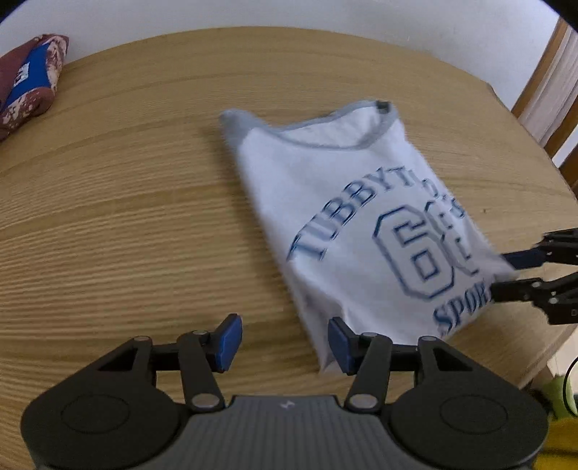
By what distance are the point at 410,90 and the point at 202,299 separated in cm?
48.9

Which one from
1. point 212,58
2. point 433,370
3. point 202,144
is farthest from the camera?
point 212,58

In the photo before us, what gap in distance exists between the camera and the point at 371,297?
191mm

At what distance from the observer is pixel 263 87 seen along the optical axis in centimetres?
31.7

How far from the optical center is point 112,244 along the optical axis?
193 millimetres

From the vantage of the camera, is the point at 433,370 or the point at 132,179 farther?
the point at 132,179

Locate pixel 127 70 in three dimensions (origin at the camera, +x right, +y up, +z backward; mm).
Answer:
(-288, 321, -328)

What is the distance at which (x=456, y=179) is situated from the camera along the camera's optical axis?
285 millimetres

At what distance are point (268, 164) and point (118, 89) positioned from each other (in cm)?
31.2

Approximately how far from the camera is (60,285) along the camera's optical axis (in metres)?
0.17

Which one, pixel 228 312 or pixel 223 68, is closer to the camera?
pixel 228 312

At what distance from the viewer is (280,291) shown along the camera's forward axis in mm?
194

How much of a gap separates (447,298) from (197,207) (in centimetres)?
22.9

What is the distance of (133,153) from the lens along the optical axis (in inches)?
9.63

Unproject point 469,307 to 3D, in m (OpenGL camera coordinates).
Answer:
(0.161, -0.050, -0.196)

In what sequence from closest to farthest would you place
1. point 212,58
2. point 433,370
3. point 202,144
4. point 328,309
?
point 433,370 < point 328,309 < point 202,144 < point 212,58

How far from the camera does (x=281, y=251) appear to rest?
195 mm

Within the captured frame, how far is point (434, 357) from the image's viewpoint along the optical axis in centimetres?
7.4

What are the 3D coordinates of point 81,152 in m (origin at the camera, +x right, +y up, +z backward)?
(-0.258, 0.122, -0.239)

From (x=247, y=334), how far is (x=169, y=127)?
0.25 metres

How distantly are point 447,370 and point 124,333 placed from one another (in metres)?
0.20

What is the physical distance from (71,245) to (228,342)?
0.644 feet

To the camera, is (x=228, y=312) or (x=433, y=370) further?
(x=228, y=312)
